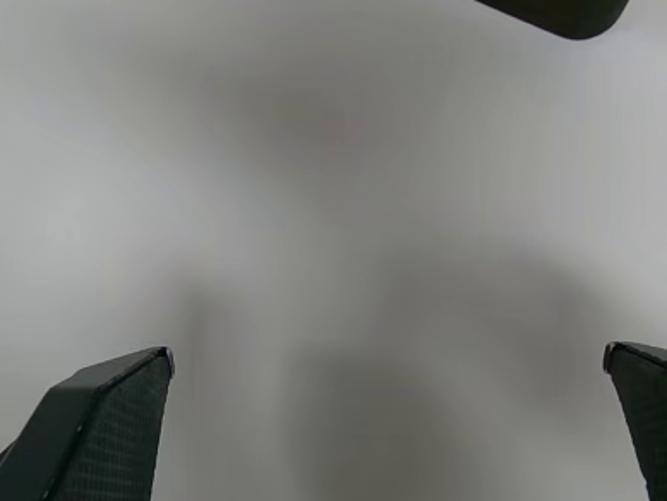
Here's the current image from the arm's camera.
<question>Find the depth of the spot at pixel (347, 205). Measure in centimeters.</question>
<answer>Roughly 14.3 cm.</answer>
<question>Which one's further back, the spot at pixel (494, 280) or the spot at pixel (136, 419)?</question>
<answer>The spot at pixel (494, 280).</answer>
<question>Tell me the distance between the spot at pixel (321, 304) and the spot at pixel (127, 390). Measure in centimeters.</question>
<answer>Roughly 5.8 cm.</answer>
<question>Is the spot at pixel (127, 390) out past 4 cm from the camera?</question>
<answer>Yes.</answer>
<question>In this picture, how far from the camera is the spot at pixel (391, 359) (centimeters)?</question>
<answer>Roughly 13.1 cm.</answer>
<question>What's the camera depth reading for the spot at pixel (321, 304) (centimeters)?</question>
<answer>Roughly 13.6 cm.</answer>
